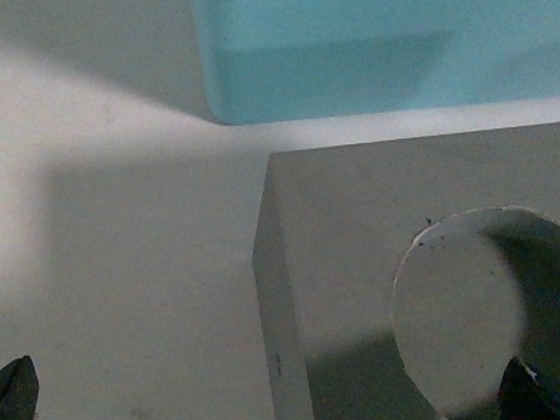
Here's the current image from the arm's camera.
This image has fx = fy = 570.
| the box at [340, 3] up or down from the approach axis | Up. |
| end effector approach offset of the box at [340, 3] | 9 cm. |
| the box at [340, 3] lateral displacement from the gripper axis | Right: 3 cm. |
